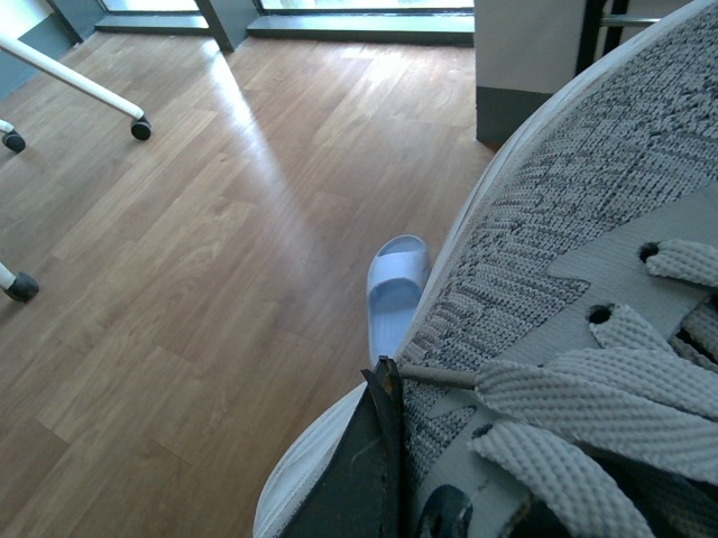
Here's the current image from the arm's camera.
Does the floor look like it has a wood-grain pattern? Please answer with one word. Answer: Yes
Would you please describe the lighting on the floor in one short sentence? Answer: Bright light from the top of the picture leaves a glossy streak of reflection on the floor.
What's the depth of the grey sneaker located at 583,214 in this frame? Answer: around 8.9 centimetres
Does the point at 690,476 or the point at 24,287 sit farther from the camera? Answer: the point at 24,287
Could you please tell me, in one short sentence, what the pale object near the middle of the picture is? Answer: It is a pale slide sandal.
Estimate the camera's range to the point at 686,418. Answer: around 6.4 centimetres
